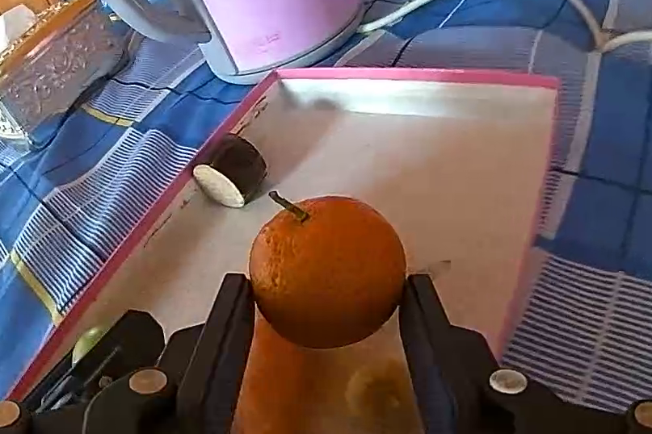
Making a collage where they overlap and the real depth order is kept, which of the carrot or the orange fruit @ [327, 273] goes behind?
the carrot
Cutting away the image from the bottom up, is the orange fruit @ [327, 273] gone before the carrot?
no
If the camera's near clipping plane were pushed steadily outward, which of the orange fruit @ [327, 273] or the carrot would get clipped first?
the orange fruit
